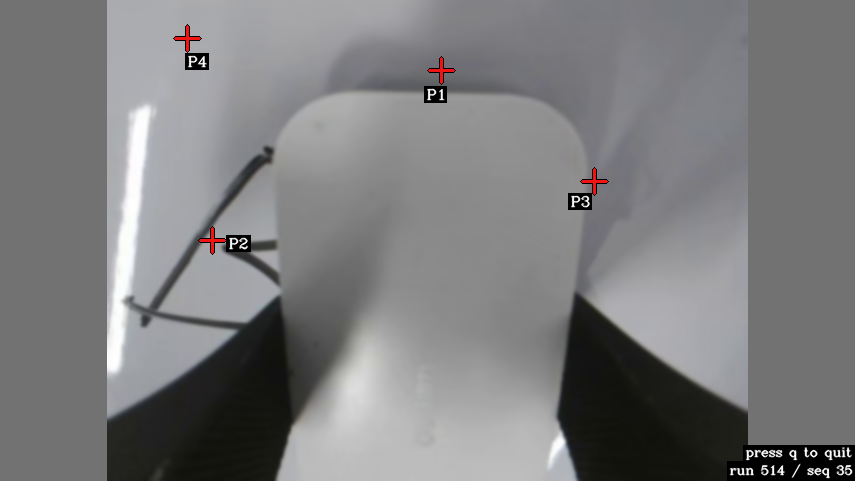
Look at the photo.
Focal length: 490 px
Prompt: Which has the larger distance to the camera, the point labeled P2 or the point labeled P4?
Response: the point labeled P2

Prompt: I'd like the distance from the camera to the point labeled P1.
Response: 13 centimeters

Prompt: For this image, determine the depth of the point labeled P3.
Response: 13 centimeters

